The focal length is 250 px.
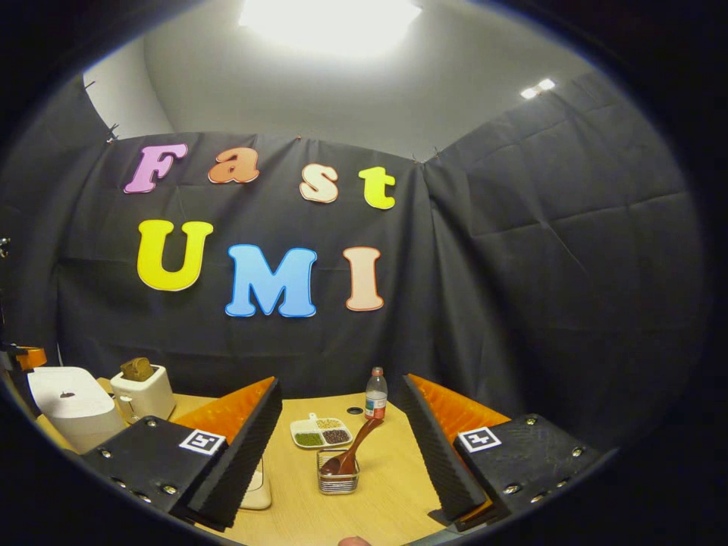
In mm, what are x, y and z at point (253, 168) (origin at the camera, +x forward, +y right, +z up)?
(917, -481, 537)

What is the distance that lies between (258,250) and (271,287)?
16.9cm

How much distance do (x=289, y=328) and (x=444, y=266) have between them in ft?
2.36

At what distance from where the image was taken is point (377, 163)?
49.21 inches

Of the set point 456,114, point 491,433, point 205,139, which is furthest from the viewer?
point 456,114

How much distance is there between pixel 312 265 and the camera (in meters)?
0.94

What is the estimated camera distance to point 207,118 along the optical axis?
5.617 ft

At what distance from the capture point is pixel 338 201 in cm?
106.6

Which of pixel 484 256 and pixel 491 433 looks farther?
pixel 484 256

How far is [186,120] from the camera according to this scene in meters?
1.63

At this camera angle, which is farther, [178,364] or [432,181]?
[432,181]

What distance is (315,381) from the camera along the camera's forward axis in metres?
0.83

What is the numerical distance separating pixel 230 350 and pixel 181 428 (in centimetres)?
82.7

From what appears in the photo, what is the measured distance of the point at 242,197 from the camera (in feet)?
2.85

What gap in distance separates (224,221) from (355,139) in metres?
1.69

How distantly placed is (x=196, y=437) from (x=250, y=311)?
2.701 feet

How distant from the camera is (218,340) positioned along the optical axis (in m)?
0.72

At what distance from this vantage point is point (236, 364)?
73.2cm

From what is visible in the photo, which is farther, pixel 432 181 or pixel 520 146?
pixel 432 181

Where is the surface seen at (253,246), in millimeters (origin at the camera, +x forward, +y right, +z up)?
(852, -416, 118)

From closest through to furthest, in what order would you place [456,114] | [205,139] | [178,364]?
[178,364] < [205,139] < [456,114]

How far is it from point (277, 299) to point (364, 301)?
0.35 metres

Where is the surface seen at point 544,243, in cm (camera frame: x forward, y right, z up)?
(67.1, 63.3, 11.6)
